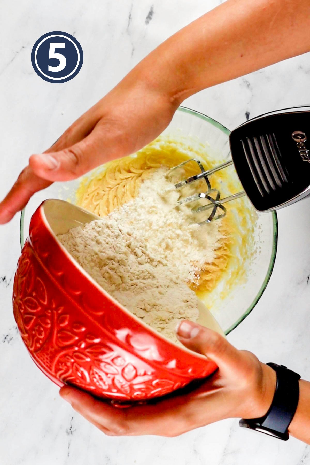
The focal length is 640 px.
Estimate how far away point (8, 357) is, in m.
0.72
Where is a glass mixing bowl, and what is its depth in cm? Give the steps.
Pixel: (260, 231)
Edges: (103, 166), (269, 278)
Apparent size = sqrt((269 - 103)**2 + (278 - 166)**2) = 200 px
True size ~ 21.3 cm
Depth = focal length * true size / apparent size = 640 * 21.3 / 200 = 68.2 cm
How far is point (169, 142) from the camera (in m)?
0.70
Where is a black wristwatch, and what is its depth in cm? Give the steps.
Pixel: (278, 406)
Edges: (266, 434), (293, 371)
Apparent size = sqrt((293 - 266)**2 + (434 - 371)**2) = 69 px
True size ~ 6.3 cm
Depth = focal length * true size / apparent size = 640 * 6.3 / 69 = 58.4 cm
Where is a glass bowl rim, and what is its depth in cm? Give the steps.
Pixel: (274, 225)
Edges: (23, 208), (274, 262)
Apparent size = sqrt((274 - 23)**2 + (262 - 208)**2) = 257 px
True size ~ 26.2 cm
Depth = focal length * true size / apparent size = 640 * 26.2 / 257 = 65.2 cm
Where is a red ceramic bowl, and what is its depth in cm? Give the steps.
Pixel: (90, 323)
Edges: (23, 248), (156, 395)
Apparent size = sqrt((156 - 23)**2 + (395 - 248)**2) = 198 px
True size ~ 15.6 cm
Depth = focal length * true size / apparent size = 640 * 15.6 / 198 = 50.4 cm
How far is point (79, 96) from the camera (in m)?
0.73
